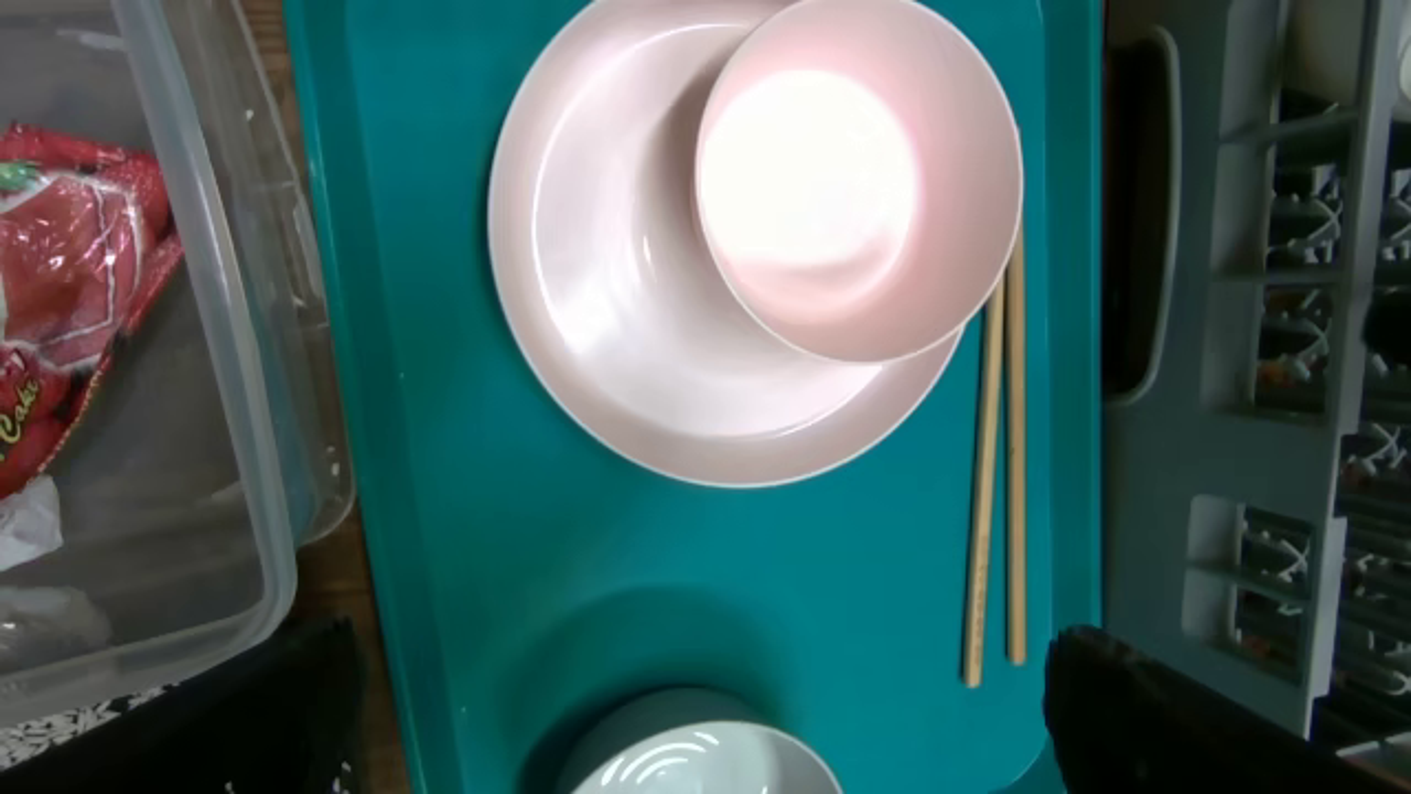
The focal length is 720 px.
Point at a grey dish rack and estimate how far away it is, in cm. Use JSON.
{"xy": [1257, 488], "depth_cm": 27.4}
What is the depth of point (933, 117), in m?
0.26
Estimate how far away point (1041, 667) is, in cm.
34.1
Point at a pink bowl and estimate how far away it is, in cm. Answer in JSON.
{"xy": [860, 168], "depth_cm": 28.0}
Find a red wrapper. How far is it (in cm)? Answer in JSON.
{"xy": [91, 245], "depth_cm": 20.5}
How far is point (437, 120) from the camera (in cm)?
24.5
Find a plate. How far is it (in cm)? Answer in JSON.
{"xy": [713, 404], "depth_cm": 27.6}
